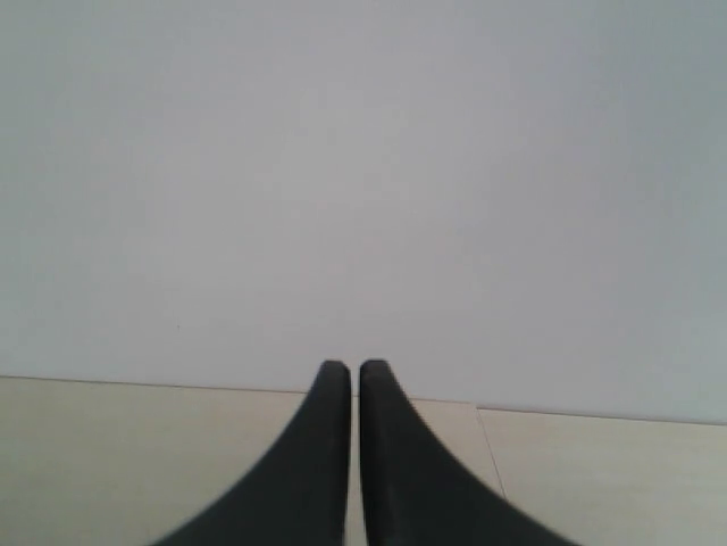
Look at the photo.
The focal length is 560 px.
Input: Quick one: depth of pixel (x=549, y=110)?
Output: Approx. 19.0 in.
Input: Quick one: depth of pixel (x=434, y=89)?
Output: Approx. 18.2 in.
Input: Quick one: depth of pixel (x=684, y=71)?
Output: Approx. 18.6 in.
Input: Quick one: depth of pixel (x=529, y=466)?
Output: Approx. 25.0 in.
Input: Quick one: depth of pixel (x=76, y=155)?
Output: Approx. 18.4 in.
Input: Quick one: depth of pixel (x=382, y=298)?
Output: Approx. 23.1 in.
